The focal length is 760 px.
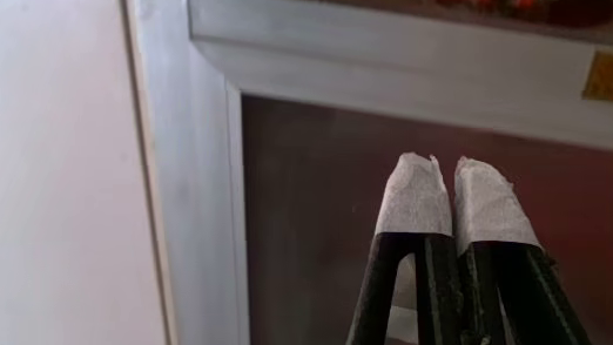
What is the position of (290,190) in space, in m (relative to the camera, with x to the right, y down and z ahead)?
(-0.011, 0.015, 0.600)

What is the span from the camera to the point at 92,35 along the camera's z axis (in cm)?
82.9

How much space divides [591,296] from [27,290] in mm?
807

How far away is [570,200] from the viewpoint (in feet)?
1.776

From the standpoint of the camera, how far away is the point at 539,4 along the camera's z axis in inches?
19.59

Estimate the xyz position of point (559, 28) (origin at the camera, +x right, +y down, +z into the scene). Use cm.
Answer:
(16.5, -9.4, 48.7)

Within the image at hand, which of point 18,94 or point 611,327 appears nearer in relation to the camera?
point 611,327

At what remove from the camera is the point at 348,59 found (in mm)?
518

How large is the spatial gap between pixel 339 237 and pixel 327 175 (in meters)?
0.062

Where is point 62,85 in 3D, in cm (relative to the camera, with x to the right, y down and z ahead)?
(-26.5, -9.5, 87.6)

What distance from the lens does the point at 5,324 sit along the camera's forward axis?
3.826 ft

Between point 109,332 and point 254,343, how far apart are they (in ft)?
1.527

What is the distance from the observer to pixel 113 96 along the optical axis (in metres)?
0.869

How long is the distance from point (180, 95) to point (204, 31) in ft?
0.197

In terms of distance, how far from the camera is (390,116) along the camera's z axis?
53.7 cm

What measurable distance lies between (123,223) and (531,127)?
610 millimetres

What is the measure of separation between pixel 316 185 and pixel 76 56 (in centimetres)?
38.2

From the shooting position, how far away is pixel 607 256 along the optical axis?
0.562 metres

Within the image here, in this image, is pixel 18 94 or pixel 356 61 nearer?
pixel 356 61

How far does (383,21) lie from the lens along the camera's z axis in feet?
1.632
